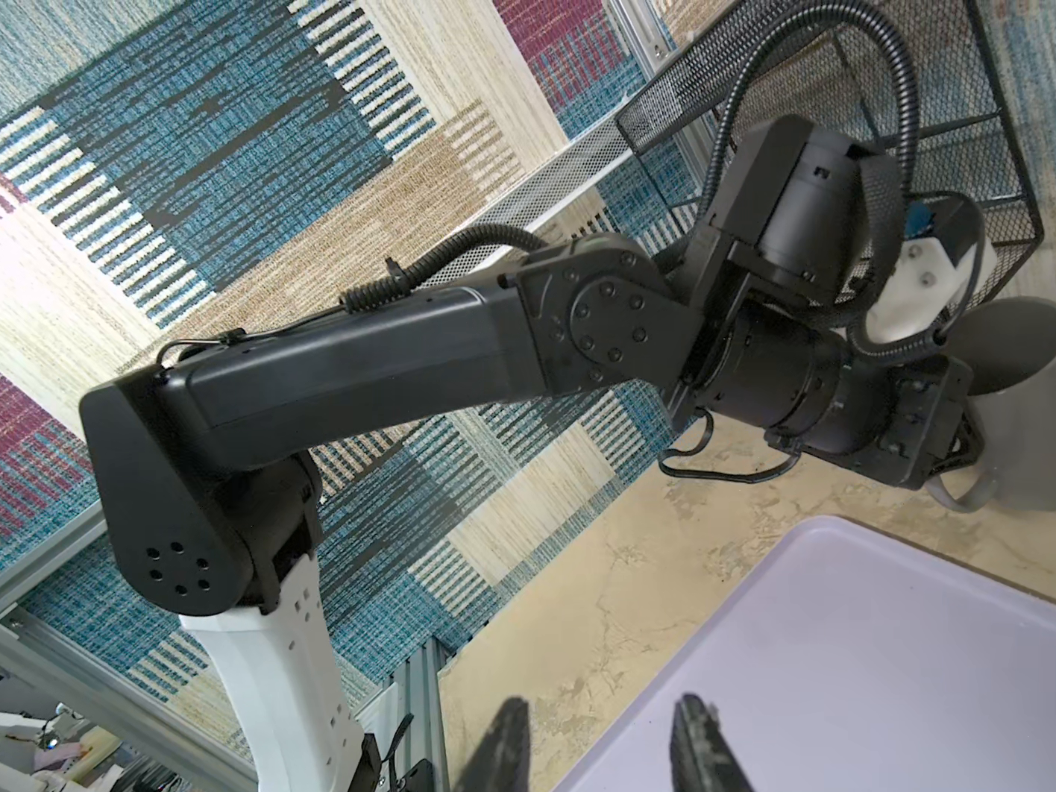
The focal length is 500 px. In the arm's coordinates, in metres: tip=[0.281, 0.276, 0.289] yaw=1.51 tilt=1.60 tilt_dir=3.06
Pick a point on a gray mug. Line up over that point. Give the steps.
Gray mug: pixel (1033, 411)
Where the gripper would land: below the picture
Error right in the picture ≈ 0.206 m
Error up in the picture ≈ 0.215 m
Picture right, in the arm's axes = (cos(yaw), sin(yaw)) = (cos(1.51), sin(1.51)) = (0.061, 0.998)
Picture up, in the arm's axes = (-sin(yaw), cos(yaw)) = (-0.998, 0.061)
Move = error right × picture right + error up × picture up = 0.206 × (0.061, 0.998) + 0.215 × (-0.998, 0.061) = (-0.202, 0.219) m
Target = tip + move = (0.281, 0.276) + (-0.202, 0.219) = (0.079, 0.495) m
Distance to move = √((-0.202)² + 0.219²) = 0.298 m
Lined up before moving (within 0.02 m)? 0.298 ≥ 0.02, so no
